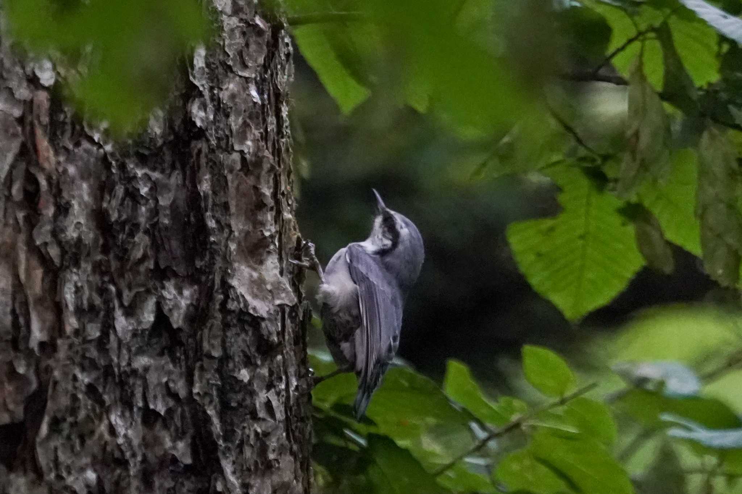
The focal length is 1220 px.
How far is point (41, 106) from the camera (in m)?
0.520
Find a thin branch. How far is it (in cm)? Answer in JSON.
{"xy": [514, 425], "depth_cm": 63.5}
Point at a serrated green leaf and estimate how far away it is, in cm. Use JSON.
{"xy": [576, 247], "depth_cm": 67.2}
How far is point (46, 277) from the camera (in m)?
0.520
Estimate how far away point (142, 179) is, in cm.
54.4
